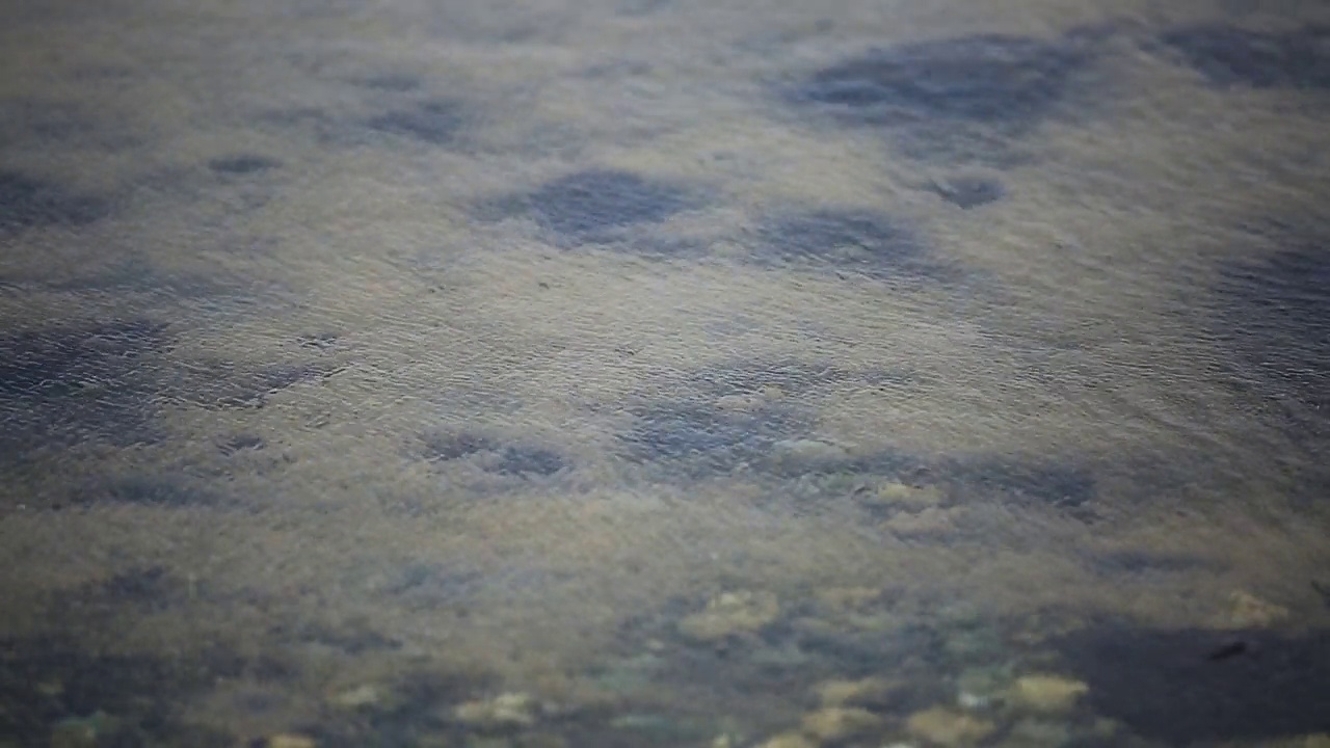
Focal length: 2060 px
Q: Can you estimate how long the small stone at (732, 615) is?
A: About 0.11 m.
